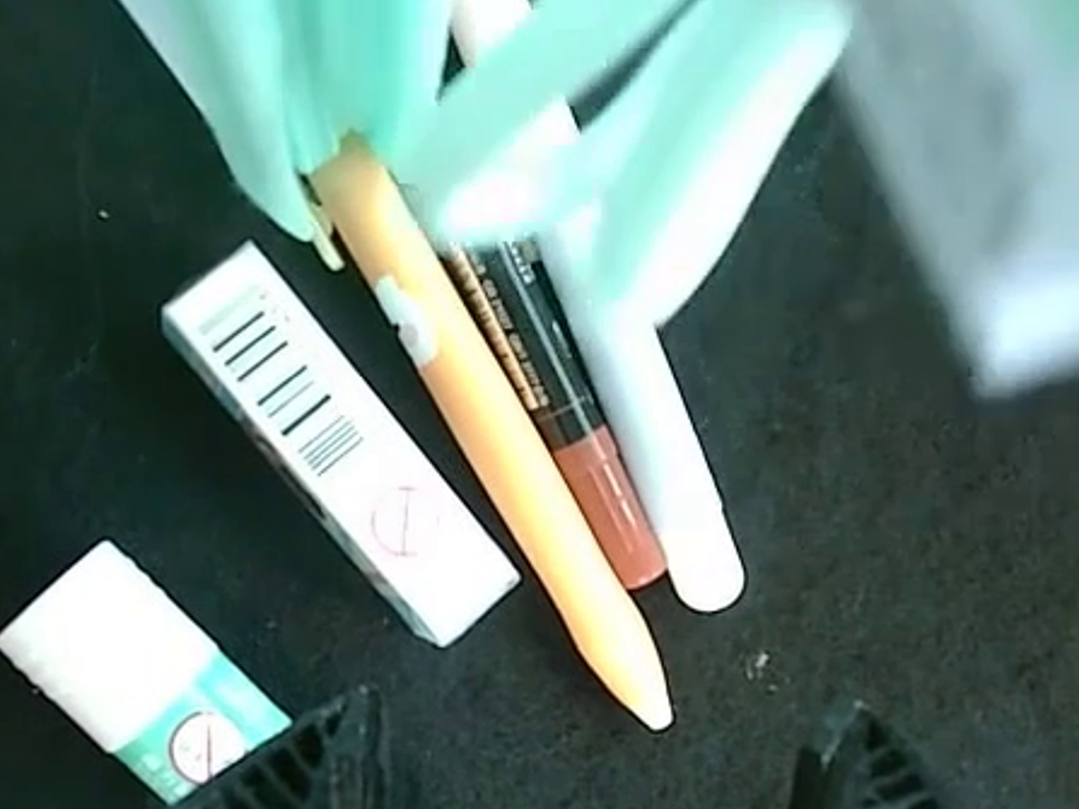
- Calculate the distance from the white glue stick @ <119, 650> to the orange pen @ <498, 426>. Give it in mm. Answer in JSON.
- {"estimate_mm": 66}
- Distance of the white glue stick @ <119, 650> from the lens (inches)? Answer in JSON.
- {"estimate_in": 6.1}
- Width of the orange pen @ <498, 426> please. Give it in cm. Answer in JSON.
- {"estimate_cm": 1.1}
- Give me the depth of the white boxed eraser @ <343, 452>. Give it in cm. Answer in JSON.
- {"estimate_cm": 16.1}
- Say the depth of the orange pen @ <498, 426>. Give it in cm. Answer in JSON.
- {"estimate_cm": 17.1}
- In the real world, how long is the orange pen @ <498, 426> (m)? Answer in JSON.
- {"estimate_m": 0.106}
